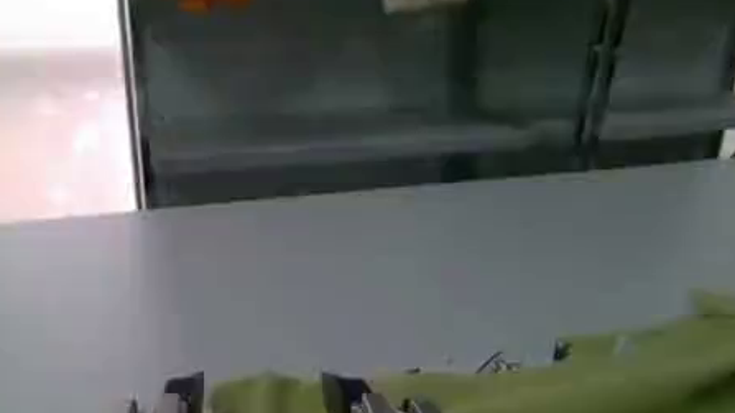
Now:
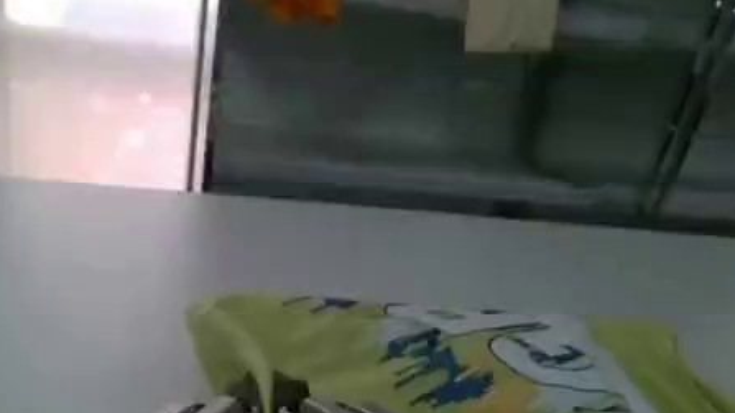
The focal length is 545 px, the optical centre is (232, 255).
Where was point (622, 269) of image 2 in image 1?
[554, 221]
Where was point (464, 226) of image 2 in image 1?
[400, 200]
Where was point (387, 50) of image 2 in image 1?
[312, 19]
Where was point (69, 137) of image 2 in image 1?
[9, 157]
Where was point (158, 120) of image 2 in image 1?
[96, 125]
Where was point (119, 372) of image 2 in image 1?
out of view
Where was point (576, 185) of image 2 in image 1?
[515, 126]
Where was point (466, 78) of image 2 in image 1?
[394, 35]
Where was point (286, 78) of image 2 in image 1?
[217, 63]
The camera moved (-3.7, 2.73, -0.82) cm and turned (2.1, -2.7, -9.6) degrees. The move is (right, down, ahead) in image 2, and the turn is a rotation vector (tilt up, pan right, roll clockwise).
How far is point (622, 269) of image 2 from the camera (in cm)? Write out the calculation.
Same point in image 1: (554, 221)
Lens distortion: small
Without the rotation = (554, 221) rotated by (-2.1, 2.7, 9.6) degrees = (589, 298)
Shift in x = 589 − 622 = -33 px
Pixels from centre = 589 − 232 = 357 px
Depth = (focal length × move right − pixels from centre × move ahead) ÷ shift = (545 × (-3.7) − 357 × (-0.82)) ÷ (-33) = (-2016.5 − (-292.74)) ÷ (-33) = -1723.76 ÷ (-33) = 52.2 cm
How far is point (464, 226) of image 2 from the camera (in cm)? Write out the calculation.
Same point in image 1: (400, 200)
Lens distortion: small
Without the rotation = (400, 200) rotated by (-2.1, 2.7, 9.6) degrees = (433, 251)
Shift in x = 433 − 464 = -31 px
Pixels from centre = 433 − 232 = 201 px
Depth = (focal length × move right − pixels from centre × move ahead) ÷ shift = (545 × (-3.7) − 201 × (-0.82)) ÷ (-31) = (-2016.5 − (-164.82)) ÷ (-31) = -1851.68 ÷ (-31) = 59.7 cm
